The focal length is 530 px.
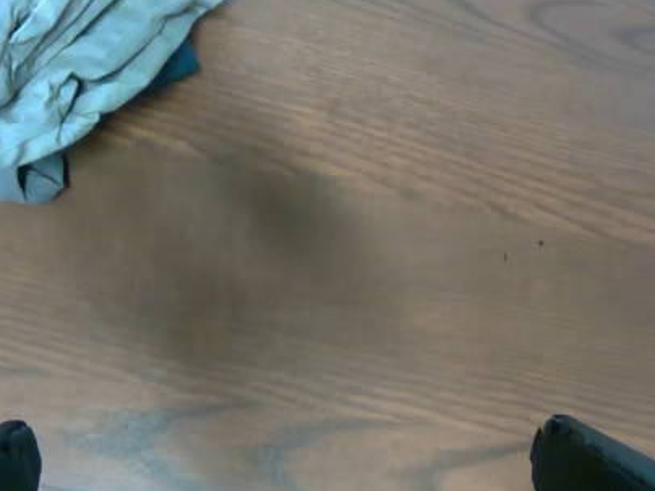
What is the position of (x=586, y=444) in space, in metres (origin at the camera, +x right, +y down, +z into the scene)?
(0.040, 0.031, 0.084)

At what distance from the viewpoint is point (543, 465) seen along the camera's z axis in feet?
0.309

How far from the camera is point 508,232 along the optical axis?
1.514ft

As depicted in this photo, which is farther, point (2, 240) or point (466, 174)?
point (466, 174)

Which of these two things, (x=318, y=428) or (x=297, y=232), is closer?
(x=318, y=428)

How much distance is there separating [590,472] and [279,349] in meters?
0.310

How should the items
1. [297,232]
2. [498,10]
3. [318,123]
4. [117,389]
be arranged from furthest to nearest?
[498,10], [318,123], [297,232], [117,389]

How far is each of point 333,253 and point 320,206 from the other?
0.134ft

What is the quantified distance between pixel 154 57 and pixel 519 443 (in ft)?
1.263

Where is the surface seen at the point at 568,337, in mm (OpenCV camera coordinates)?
(194, 75, 438)

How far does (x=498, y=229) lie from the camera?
1.509 feet

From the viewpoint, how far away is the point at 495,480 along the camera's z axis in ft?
1.251

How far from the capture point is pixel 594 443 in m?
0.083

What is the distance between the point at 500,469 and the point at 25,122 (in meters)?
0.393

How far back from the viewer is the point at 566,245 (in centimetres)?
47.1

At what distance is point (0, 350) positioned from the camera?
33.2cm

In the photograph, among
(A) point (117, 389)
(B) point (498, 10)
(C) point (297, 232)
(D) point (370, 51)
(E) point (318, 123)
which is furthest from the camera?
(B) point (498, 10)

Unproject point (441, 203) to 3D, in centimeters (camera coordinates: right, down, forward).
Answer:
(9.6, -3.5, 45.6)

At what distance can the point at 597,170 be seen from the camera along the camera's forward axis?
0.509 m

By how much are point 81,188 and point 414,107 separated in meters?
0.293

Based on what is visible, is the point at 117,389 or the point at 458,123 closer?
the point at 117,389

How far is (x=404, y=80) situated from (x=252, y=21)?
0.149 meters

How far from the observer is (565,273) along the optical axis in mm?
460
